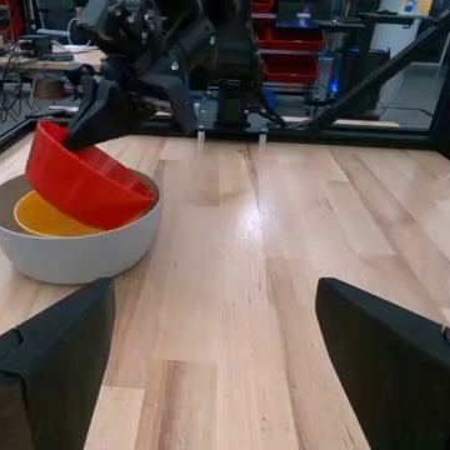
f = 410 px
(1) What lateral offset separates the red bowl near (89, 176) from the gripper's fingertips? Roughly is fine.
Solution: Left by 85 millimeters.
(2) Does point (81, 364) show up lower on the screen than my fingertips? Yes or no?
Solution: Yes.
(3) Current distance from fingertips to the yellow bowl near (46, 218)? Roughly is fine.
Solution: 293 millimeters.
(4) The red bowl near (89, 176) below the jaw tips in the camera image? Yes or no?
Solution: No.
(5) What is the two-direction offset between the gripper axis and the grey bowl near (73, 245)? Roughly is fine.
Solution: Left by 96 millimeters and down by 65 millimeters.
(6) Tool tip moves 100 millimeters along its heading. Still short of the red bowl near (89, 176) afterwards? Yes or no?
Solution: Yes.
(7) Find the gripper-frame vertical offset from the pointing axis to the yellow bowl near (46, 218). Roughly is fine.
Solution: Down by 62 millimeters.
